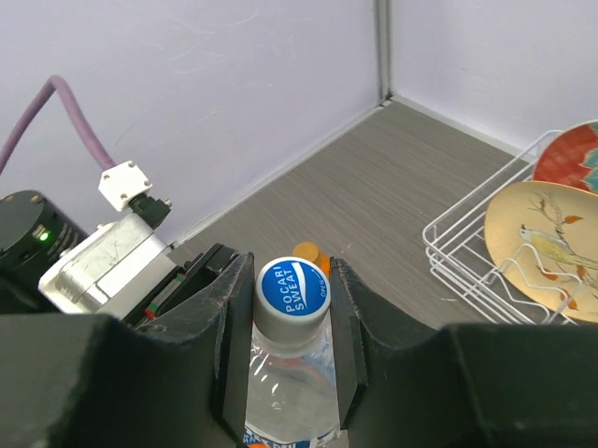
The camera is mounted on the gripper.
### Camera distance of the white bottle cap? No need to be exact. Tell me briefly.
It's roughly 13 centimetres from the lens.

### Do you know how wide the white bottle cap is? No need to be exact. Tell me briefly.
3 centimetres, roughly.

